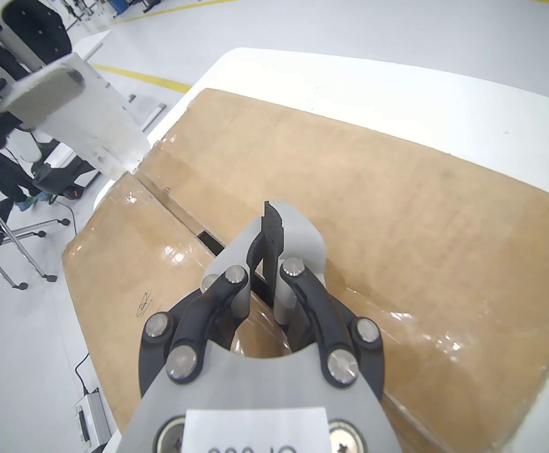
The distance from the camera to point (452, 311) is 82 millimeters.
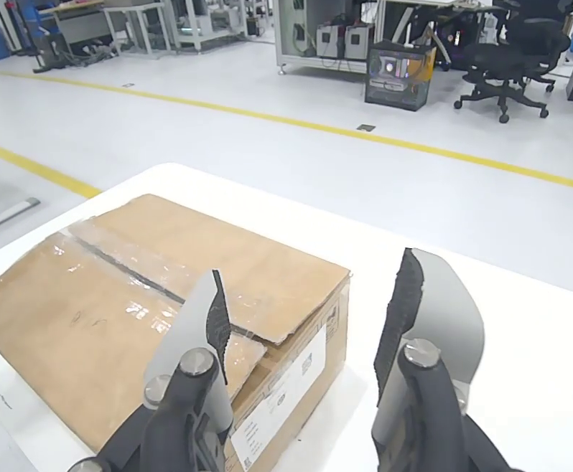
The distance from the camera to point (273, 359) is 261 millimeters.
